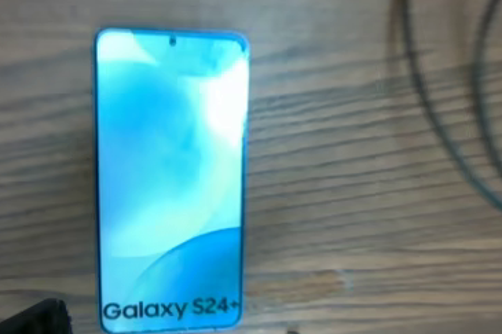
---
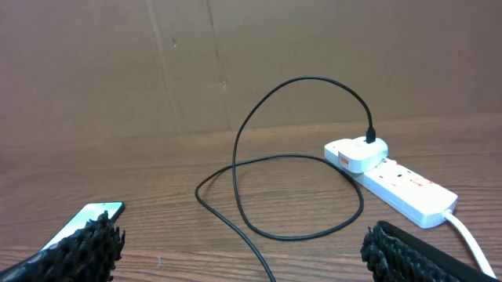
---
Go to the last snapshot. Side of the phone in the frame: left.
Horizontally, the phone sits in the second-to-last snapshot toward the left.
